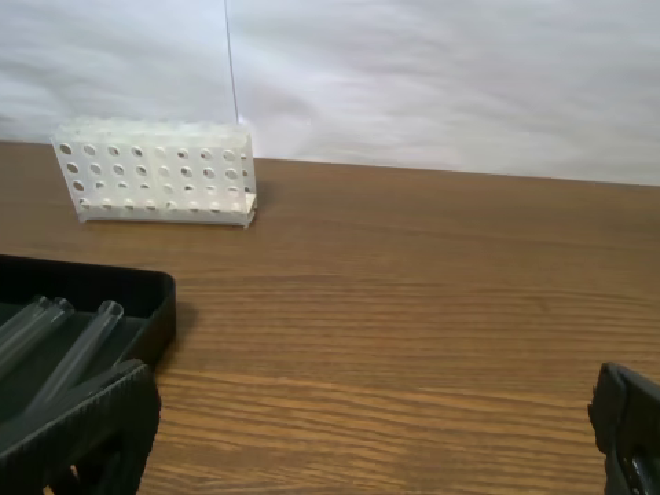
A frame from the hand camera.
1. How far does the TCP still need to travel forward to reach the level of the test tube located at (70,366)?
Still 127 millimeters.
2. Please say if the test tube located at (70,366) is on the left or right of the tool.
My answer: left.
